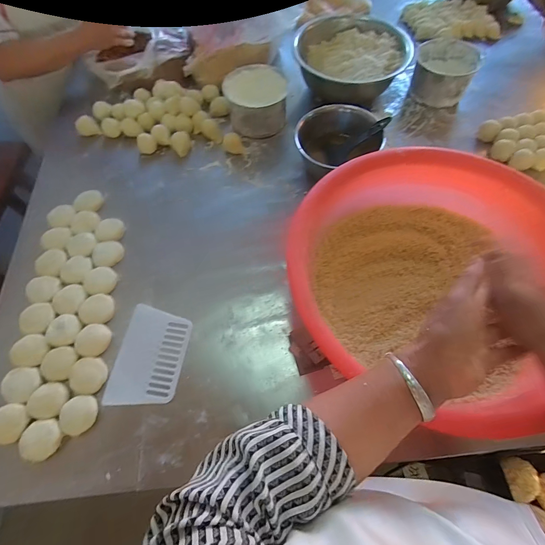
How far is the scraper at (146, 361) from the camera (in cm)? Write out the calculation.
Edge pixels: (150, 306), (114, 406)
True size ≈ 18.2 cm
Size in pixels = √((150 - 114)² + (406 - 306)²) = 106 px
Focal length ≈ 320 px
Depth = focal length · true size / size in pixels = 320 · 18.2 / 106 = 54.9 cm
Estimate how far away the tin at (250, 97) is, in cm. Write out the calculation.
Edge pixels: (254, 64), (254, 139)
True size ≈ 17.9 cm
Size in pixels = 139 - 64 = 75 px
Depth = focal length · true size / size in pixels = 320 · 17.9 / 75 = 76.4 cm
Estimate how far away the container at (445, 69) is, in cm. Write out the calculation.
Edge pixels: (414, 69), (479, 69)
True size ≈ 16.8 cm
Size in pixels = 479 - 414 = 65 px
Depth = focal length · true size / size in pixels = 320 · 16.8 / 65 = 82.7 cm
